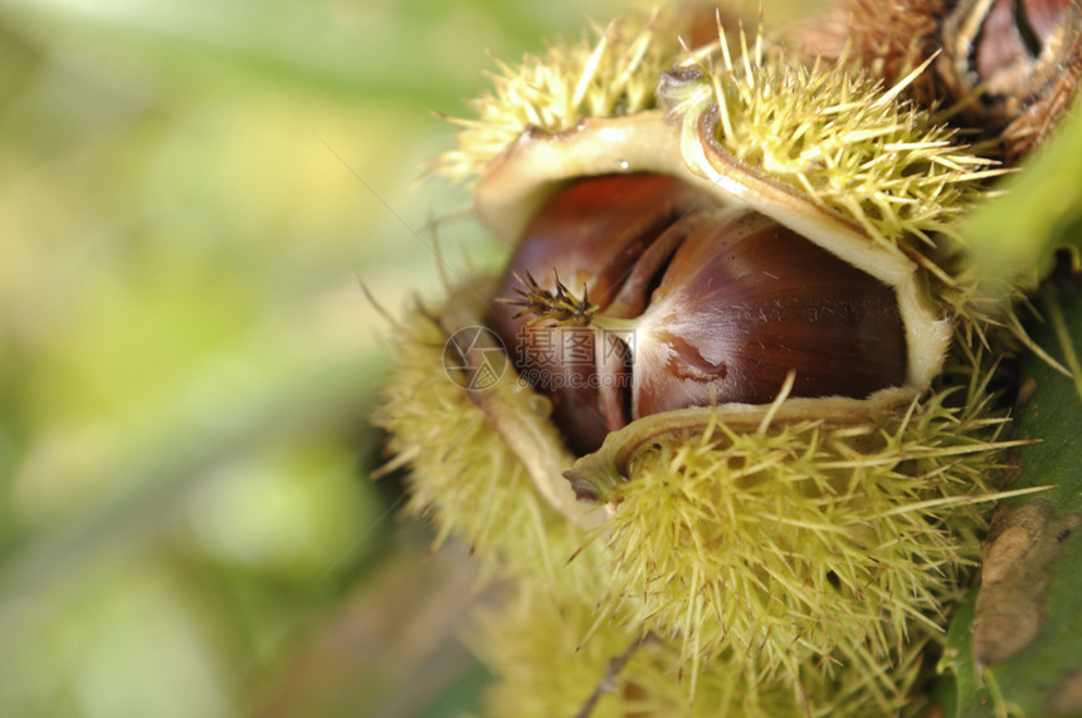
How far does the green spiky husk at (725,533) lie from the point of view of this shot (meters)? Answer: 0.123 m.
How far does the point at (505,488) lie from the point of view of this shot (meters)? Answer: 0.148 m.
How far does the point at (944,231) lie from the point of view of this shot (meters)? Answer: 0.124 m.
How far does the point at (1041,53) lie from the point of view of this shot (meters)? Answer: 0.132 m.
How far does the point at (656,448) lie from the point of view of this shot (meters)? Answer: 0.130 m.
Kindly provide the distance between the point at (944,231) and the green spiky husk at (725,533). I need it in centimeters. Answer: 4.0 cm.
